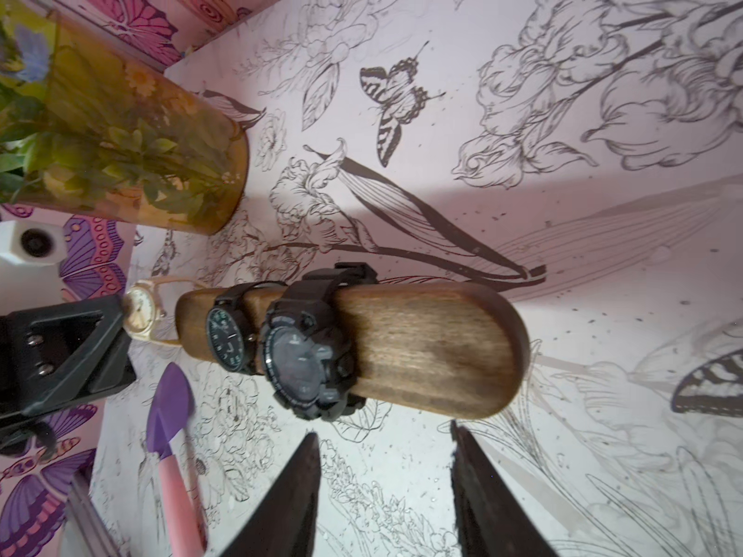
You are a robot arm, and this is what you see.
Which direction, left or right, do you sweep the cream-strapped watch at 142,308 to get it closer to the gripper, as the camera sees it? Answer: right
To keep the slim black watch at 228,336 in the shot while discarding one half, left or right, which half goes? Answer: right
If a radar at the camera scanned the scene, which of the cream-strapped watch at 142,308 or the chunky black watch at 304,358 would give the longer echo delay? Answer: the cream-strapped watch
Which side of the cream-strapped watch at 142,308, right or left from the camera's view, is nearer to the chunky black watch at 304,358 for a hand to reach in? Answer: right
